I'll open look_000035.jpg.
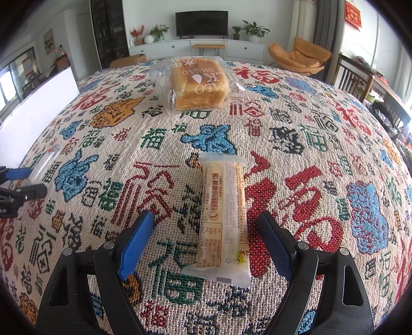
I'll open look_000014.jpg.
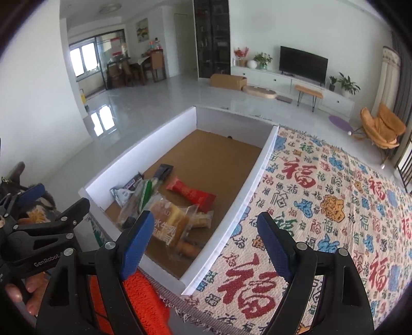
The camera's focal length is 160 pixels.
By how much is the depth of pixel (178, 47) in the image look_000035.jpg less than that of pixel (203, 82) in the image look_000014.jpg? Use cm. 91.9
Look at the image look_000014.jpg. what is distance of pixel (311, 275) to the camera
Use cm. 5.0
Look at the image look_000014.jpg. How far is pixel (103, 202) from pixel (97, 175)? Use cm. 7.2
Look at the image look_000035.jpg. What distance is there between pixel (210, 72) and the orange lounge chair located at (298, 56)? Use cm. 222.5
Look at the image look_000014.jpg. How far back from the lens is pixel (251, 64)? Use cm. 240.1
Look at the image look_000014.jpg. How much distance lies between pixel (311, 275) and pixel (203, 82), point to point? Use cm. 349.7
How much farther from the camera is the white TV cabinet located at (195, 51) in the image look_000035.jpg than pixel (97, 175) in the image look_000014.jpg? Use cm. 180.0
